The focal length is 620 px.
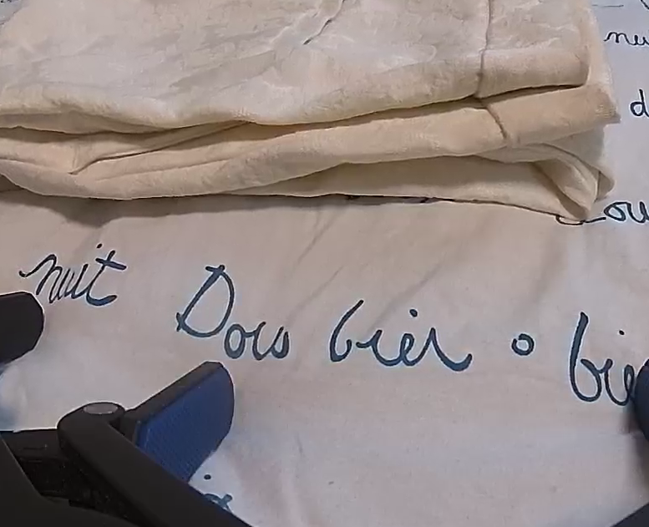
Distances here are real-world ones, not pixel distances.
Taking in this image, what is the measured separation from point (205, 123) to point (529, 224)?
0.11 metres

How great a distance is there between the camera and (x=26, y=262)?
7.90 inches

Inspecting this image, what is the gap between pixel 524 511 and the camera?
121mm

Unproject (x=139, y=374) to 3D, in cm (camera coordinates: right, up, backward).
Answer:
(-5.1, -3.0, -16.3)

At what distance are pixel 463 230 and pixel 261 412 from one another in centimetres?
8.2

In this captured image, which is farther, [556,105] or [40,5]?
[40,5]

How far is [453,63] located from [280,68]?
0.06 m

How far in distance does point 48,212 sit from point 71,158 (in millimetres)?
24

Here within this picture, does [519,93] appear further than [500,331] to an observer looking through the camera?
Yes

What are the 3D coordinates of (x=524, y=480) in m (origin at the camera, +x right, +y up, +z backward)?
(0.042, -0.048, -0.126)

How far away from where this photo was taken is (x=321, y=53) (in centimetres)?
21.7

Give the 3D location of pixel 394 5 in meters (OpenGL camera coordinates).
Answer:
(0.027, 0.110, -0.251)

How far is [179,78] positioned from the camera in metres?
0.23

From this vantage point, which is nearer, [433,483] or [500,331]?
[433,483]

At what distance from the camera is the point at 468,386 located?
0.15m

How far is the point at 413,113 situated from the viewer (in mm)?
189

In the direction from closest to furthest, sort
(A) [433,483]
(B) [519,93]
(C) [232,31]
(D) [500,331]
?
(A) [433,483] → (D) [500,331] → (B) [519,93] → (C) [232,31]

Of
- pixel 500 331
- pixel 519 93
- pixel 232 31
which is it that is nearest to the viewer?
pixel 500 331

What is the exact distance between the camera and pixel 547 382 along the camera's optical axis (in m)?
0.14

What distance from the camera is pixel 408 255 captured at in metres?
0.18

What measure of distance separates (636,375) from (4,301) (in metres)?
0.17

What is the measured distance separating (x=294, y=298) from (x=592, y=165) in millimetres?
103

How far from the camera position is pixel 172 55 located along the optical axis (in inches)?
10.03
